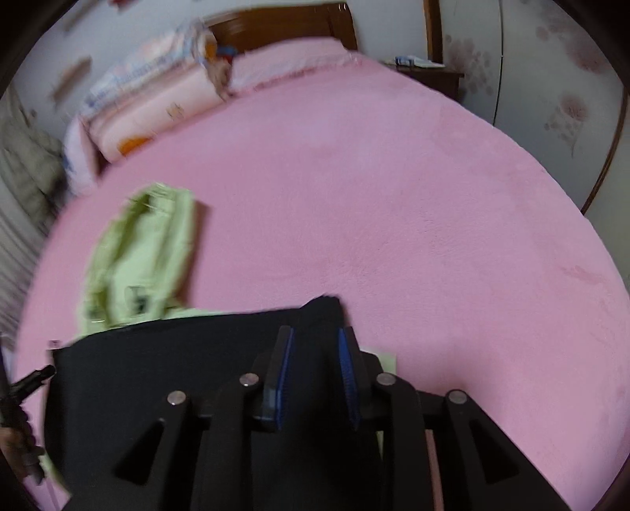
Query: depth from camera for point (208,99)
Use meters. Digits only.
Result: 0.680
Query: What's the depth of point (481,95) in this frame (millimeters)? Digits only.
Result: 846
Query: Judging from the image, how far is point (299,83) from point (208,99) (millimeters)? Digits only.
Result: 349
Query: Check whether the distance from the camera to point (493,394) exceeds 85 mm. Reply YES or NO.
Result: YES
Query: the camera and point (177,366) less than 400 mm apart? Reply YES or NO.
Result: YES
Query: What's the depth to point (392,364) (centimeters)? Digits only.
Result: 17.8
